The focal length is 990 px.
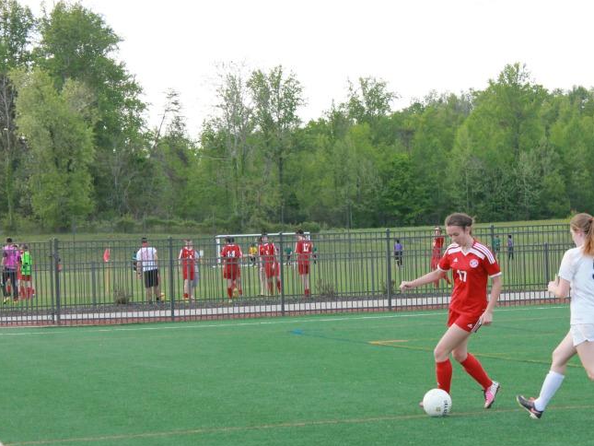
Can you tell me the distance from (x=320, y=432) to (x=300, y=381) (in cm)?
314

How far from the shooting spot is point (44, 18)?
3139 inches

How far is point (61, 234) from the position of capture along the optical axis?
6479 cm

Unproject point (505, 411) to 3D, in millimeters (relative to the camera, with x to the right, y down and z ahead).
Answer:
(1870, 1693, 8879)

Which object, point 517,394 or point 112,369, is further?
point 112,369

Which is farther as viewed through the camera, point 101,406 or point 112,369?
point 112,369

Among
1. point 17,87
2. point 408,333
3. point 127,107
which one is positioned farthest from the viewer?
point 127,107

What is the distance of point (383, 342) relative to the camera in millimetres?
15726

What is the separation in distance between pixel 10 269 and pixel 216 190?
52553mm

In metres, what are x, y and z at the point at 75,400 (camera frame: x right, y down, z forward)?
(-2.30, 1.85, 10.27)

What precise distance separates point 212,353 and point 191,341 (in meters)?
2.21

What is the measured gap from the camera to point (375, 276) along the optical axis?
1105 inches

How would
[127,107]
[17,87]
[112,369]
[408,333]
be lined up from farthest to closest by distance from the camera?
[127,107], [17,87], [408,333], [112,369]

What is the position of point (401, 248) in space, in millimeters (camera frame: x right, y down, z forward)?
(2949, 718, 28026)

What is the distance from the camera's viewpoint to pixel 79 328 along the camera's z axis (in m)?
21.4

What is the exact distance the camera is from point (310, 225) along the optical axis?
7019 cm

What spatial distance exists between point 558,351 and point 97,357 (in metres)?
8.17

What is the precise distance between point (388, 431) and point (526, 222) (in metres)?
65.0

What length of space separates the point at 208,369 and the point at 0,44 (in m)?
70.1

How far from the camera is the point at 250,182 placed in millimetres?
70323

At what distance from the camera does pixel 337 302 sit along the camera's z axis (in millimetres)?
24911

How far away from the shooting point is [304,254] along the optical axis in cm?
2520

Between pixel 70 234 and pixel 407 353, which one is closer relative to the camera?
pixel 407 353
